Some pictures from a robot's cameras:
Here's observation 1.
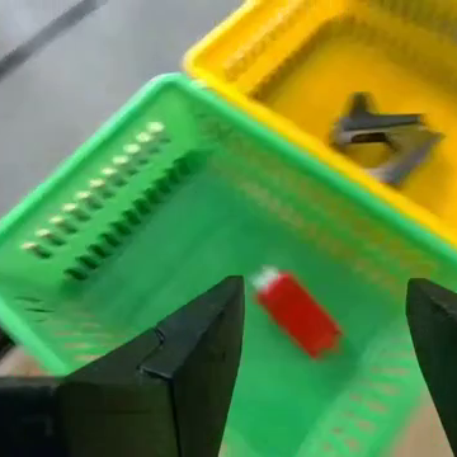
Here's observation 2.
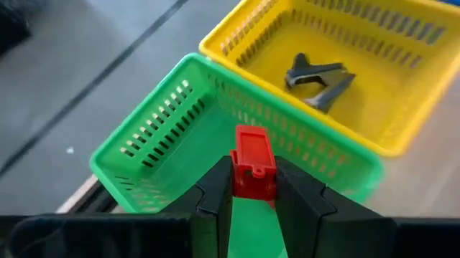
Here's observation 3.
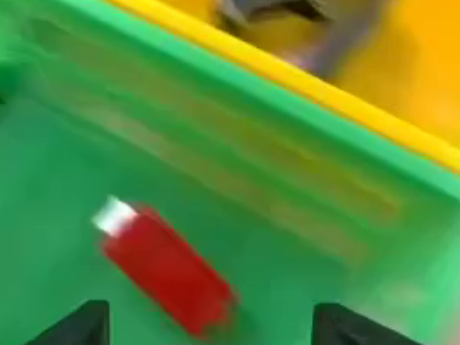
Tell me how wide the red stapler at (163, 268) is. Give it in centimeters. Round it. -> 2 cm.
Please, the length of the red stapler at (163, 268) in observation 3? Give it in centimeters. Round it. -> 4 cm.
